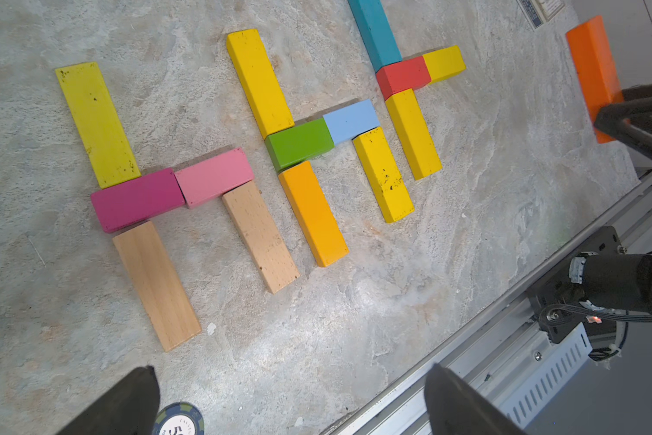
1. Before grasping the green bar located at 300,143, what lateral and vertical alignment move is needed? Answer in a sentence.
In the plane normal to the approach direction, the tool must move to align with the green bar located at 300,143 by 0.3 inches to the right and 0.7 inches up.
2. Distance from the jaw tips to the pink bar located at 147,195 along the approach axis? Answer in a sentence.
Ignoring sideways offset, the pink bar located at 147,195 is ahead of the fingertips along the approach axis by 5.7 inches.
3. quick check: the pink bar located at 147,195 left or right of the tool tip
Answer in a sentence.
For alignment with the pink bar located at 147,195, the direction of travel is left.
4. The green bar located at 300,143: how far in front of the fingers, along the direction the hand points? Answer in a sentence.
Ignoring sideways offset, the green bar located at 300,143 is ahead of the fingertips along the approach axis by 8.3 inches.
